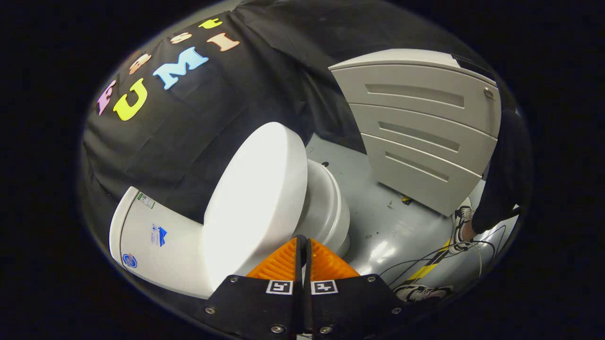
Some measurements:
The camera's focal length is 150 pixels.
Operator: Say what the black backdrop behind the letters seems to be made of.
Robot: Fabric
Operator: How far into the scene is point (373,280), counting from the camera (centimetres)?
Robot: 6.1 centimetres
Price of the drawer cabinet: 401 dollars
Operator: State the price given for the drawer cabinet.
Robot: The drawer cabinet's price is 401 dollars.
Operator: Please report the distance between the lens and point (236,281). I need it in centimetres.
Robot: 6.1 centimetres
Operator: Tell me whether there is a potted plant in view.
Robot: No, there isn't.
Operator: Which is nearest the camera out of point (416,171) and the grey drawer cabinet seen at (420,137)?
Robot: the grey drawer cabinet seen at (420,137)
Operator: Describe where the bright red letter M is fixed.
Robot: The M is blue, on the black backdrop.
Operator: Which is the closer of the two, the grey floor seen at (378,221) or point (417,122)?
Robot: point (417,122)
